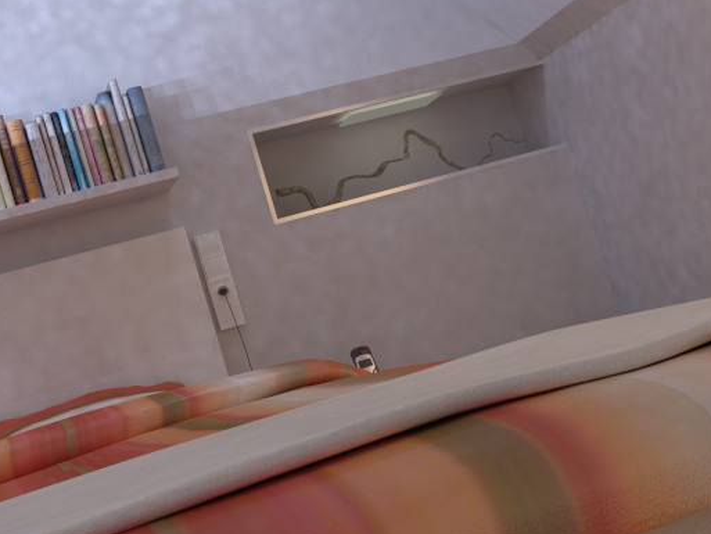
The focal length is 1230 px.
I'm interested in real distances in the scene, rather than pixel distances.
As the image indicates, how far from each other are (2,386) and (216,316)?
64 centimetres

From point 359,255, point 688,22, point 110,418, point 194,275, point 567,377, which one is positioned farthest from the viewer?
point 359,255

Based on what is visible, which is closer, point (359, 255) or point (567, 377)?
point (567, 377)

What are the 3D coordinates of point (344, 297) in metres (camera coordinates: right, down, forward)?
(-0.03, 0.09, 3.75)

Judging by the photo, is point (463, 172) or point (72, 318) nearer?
point (72, 318)

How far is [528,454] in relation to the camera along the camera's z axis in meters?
0.74

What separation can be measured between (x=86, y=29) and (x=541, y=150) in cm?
147

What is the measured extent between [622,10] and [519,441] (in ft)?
9.74

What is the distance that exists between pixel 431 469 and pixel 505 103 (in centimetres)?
367

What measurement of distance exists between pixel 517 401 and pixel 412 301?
9.68ft

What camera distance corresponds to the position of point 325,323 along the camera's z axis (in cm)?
372

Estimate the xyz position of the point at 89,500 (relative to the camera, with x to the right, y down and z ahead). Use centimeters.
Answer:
(-19, 16, 87)

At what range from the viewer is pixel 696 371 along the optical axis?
0.82 metres

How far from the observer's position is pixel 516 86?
14.0 feet

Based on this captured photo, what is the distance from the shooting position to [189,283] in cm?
352

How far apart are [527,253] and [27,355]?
5.19 feet

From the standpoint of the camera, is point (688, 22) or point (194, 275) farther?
point (194, 275)

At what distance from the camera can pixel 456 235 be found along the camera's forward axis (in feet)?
12.7

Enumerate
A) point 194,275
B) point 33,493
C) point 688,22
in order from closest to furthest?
point 33,493, point 688,22, point 194,275

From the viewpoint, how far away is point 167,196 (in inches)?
143

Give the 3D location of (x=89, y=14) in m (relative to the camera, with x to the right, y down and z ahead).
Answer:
(-0.78, -0.74, 3.65)

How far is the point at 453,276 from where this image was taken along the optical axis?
3.86 m

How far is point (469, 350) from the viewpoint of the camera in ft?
12.6
